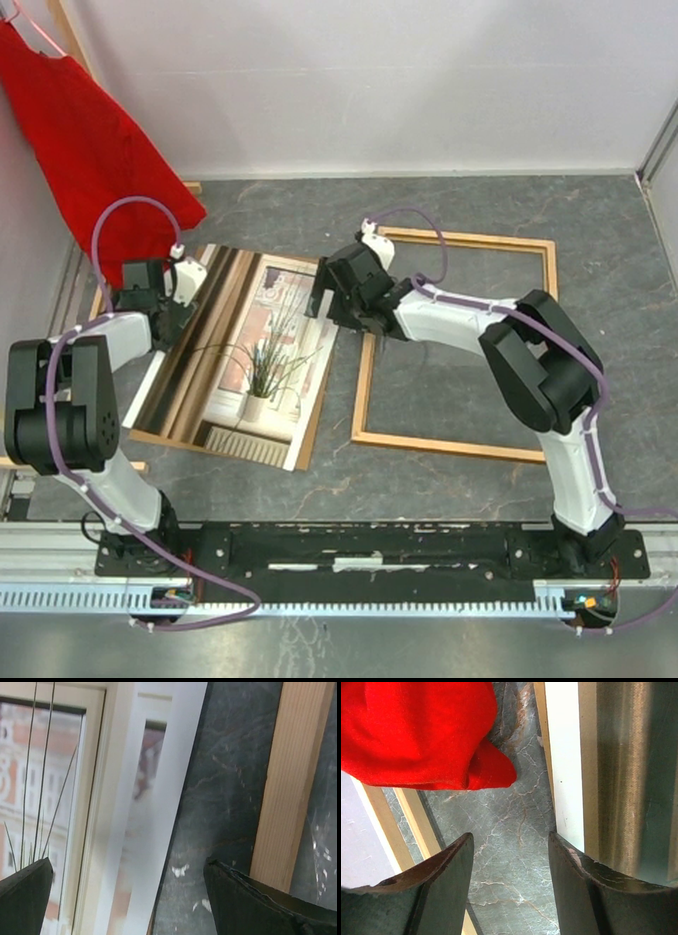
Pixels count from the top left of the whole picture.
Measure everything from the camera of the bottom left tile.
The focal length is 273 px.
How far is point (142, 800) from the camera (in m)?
0.16
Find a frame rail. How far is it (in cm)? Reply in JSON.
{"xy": [293, 783], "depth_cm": 11.8}
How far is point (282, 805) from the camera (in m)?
0.12
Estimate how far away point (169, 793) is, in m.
0.15
